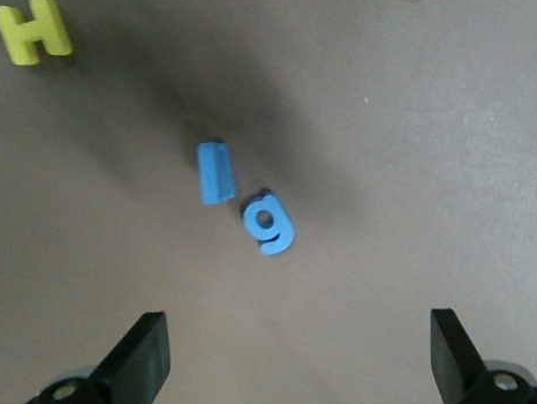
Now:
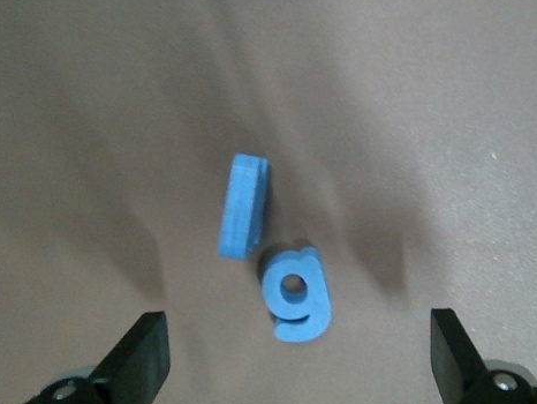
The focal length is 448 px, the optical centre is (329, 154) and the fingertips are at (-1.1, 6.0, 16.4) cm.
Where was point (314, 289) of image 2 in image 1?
[277, 216]
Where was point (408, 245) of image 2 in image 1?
[331, 176]
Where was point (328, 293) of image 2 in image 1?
[288, 217]
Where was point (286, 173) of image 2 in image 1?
[238, 148]
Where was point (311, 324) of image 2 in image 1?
[282, 239]
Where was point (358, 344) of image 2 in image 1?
[318, 246]
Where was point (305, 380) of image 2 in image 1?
[290, 278]
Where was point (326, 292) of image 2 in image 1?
[286, 217]
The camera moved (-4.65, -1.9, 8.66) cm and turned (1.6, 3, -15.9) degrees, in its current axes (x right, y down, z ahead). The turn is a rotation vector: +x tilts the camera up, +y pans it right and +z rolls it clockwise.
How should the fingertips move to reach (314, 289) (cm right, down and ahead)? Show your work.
Same point in image 1: (277, 216)
Lens distortion: small
Without the rotation = (277, 216) rotated by (-1.6, -3, 15.9) degrees = (236, 209)
Shift in y = 209 - 289 = -80 px
Pixels from centre = 209 - 154 = 55 px
Depth = (focal length · move down - pixels from centre · move ahead) / shift = (448 · (-1.9) - 55 · 8.66) / (-80) = (-851.2 - 476.3) / (-80) = -1327.5 / (-80) = 16.6 cm
Right of the camera = (x - centre x) · depth / focal length = (314 - 329) · 16.6 / 448 = -0.6 cm
Down from the camera = (y - centre y) · depth / focal length = (289 - 154) · 16.6 / 448 = 5.0 cm
Offset = (right, down, depth) - fingertips = (-0.6, 5.0, 16.6) - (-1.1, 6.0, 16.4) = (0.5, -1.0, 0.2) cm
If I closed now, would that point be between the fingertips? yes
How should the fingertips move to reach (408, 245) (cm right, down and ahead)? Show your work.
Same point in image 1: (331, 176)
Lens distortion: small
Without the rotation = (331, 176) rotated by (-1.6, -3, 15.9) degrees = (300, 185)
Shift in x = 300 - 408 = -108 px
Pixels from centre = 300 - 329 = -29 px
Depth = (focal length · move right - pixels from centre · move ahead) / shift = (448 · (-4.65) - (-29) · 8.66) / (-108) = (-2083.2 - (-251.14)) / (-108) = -1832.06 / (-108) = 17.0 cm
Right of the camera = (x - centre x) · depth / focal length = (408 - 329) · 17.0 / 448 = 3.0 cm
Down from the camera = (y - centre y) · depth / focal length = (245 - 154) · 17.0 / 448 = 3.5 cm
Offset = (right, down, depth) - fingertips = (3.0, 3.5, 17.0) - (-1.1, 6.0, 16.4) = (4.1, -2.5, 0.6) cm
If I closed now, would that point be between the fingertips? no
